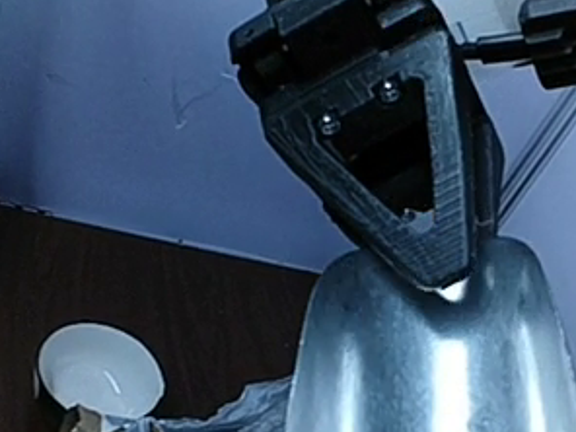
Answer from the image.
[INFO] extra depth of pixel 143,281 over pixel 405,386: 625 mm.
[INFO] estimated depth of pixel 530,158: 958 mm.
[INFO] pixel 362,137 distance to camera: 207 mm.
[INFO] measured distance pixel 143,281 to pixel 246,117: 235 mm.
[INFO] true distance pixel 512,203 to pixel 540,203: 57 mm.
[INFO] nearer of pixel 512,203 and pixel 246,117: Pixel 246,117.
[INFO] pixel 540,203 observed depth: 942 mm.
